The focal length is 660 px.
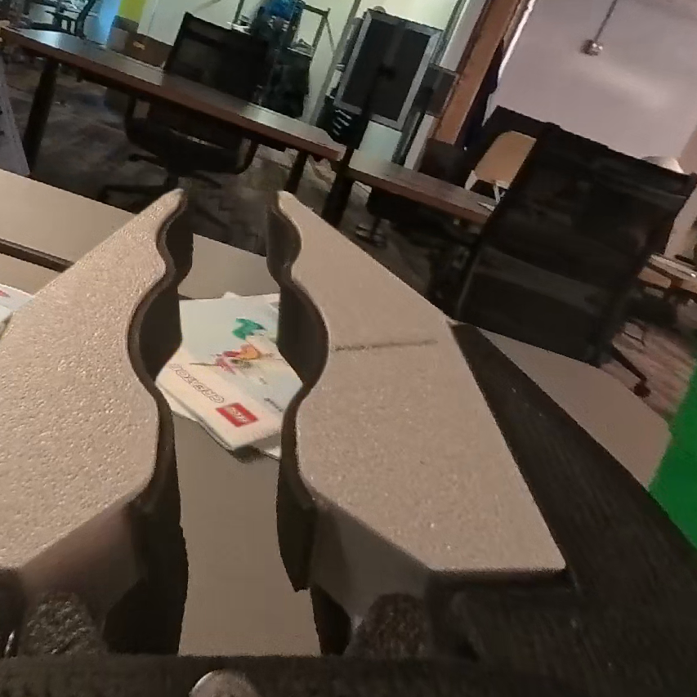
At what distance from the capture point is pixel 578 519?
7.7cm

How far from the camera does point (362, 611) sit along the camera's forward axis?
0.264ft

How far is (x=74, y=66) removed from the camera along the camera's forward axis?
1993mm

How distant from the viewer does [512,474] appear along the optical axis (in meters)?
0.08

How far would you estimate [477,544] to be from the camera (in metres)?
0.07

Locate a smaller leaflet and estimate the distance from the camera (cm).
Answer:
(225, 381), 33.2 cm

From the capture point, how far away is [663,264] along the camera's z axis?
2737mm

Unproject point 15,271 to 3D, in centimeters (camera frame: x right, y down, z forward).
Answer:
(-19.3, -4.5, 34.7)

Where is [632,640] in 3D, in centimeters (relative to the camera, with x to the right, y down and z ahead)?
(2.4, 2.5, 6.8)

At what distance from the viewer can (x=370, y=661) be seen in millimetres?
59

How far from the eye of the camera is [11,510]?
0.07 meters
